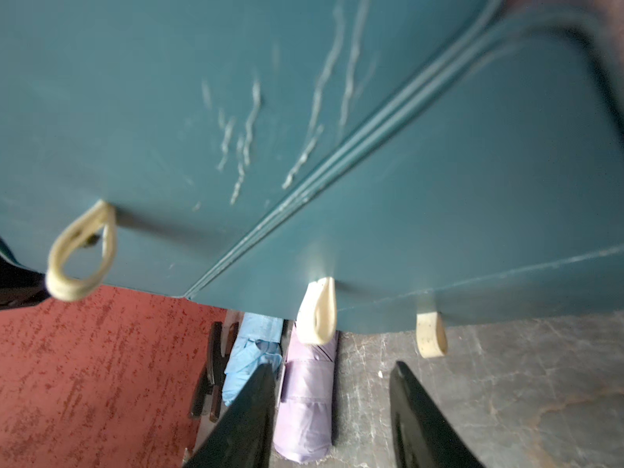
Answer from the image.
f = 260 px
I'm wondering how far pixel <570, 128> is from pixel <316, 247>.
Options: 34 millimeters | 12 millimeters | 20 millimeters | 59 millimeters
59 millimeters
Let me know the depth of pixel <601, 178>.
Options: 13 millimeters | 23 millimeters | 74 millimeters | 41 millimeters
41 millimeters
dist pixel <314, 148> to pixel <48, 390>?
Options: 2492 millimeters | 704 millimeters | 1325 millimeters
704 millimeters
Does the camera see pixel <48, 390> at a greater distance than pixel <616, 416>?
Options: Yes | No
Yes
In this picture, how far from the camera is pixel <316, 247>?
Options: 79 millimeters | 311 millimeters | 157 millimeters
79 millimeters
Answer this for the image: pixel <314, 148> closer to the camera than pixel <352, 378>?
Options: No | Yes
Yes
